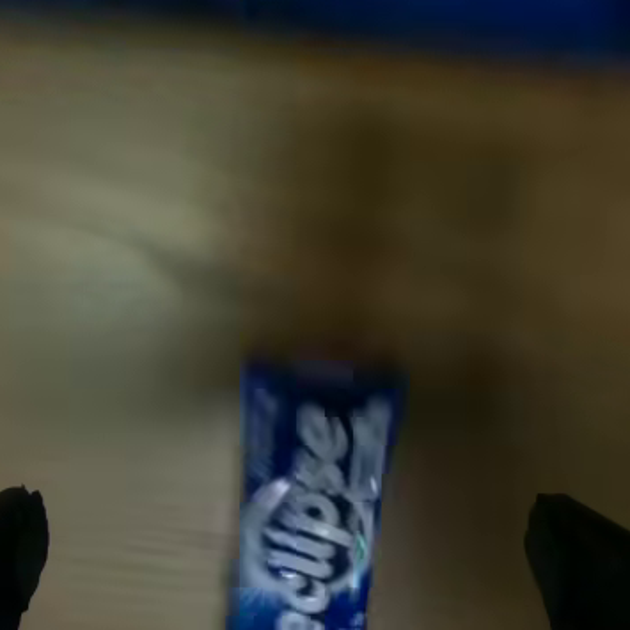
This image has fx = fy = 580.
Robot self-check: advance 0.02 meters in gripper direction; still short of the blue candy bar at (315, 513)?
yes

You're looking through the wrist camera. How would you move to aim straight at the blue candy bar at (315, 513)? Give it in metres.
0.005 meters right, then 0.047 meters down

